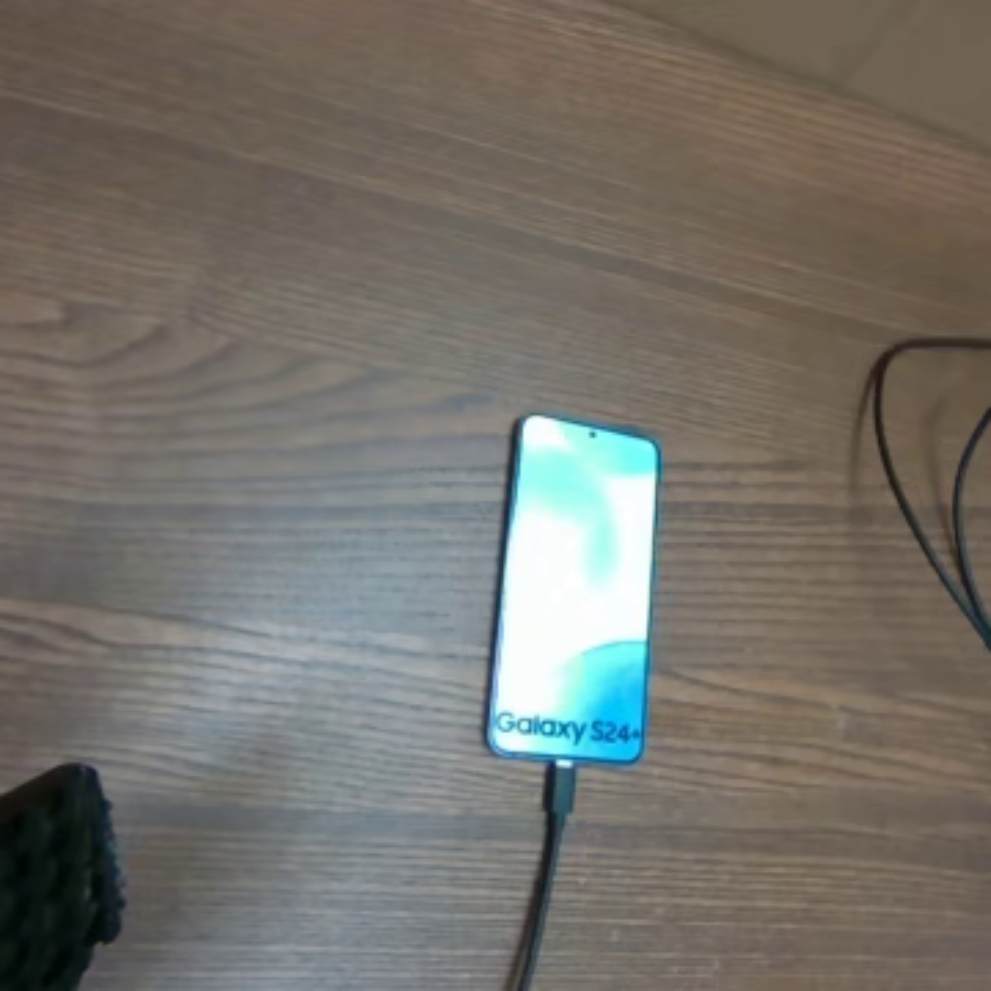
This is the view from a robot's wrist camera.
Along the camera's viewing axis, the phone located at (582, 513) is 43 cm out.
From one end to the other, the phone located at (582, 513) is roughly 16 cm.
